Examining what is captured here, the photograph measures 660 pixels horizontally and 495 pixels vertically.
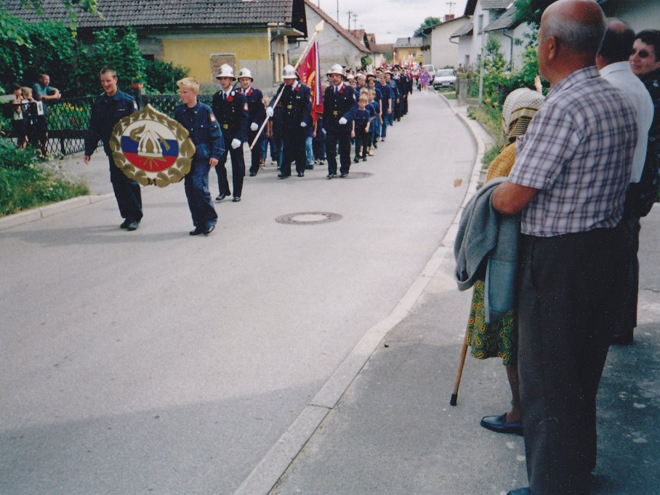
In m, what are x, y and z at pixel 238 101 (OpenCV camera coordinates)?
(-1.59, -2.55, 11.85)

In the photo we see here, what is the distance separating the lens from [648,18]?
1535 cm

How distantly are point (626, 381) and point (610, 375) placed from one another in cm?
11

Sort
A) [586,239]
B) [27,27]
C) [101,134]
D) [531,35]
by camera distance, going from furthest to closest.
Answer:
1. [531,35]
2. [27,27]
3. [101,134]
4. [586,239]

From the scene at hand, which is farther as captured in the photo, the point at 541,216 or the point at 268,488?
the point at 268,488

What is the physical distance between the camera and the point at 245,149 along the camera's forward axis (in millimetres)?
18606

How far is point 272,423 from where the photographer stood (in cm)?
394

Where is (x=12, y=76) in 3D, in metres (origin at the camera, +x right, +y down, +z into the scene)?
(-11.03, -5.94, 23.50)

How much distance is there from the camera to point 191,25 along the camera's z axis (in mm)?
27647

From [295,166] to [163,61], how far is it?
15.8m

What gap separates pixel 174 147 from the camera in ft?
27.3

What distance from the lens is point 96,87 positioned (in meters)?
24.7

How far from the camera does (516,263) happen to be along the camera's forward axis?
2.83 metres

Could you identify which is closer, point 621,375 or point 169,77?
point 621,375

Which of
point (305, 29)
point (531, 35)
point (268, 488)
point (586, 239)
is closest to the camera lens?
point (586, 239)

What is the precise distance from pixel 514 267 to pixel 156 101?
2074 cm

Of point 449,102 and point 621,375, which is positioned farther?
point 449,102

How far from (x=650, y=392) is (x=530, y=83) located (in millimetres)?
15685

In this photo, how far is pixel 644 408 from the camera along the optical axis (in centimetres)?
377

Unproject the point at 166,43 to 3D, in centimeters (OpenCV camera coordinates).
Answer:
(-693, -860, 2867)

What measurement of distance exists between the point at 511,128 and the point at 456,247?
0.70 m

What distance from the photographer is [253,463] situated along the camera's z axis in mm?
3533

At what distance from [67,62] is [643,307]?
78.2ft
